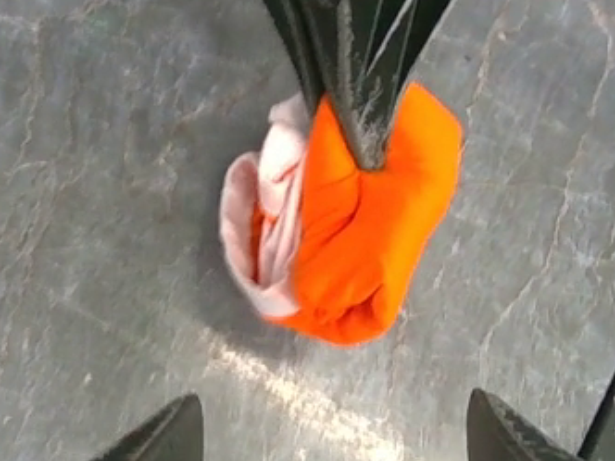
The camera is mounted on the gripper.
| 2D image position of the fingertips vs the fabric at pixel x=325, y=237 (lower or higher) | Lower |
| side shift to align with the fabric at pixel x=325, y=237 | Left 0.4 cm |
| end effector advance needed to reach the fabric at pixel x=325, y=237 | 11.2 cm |
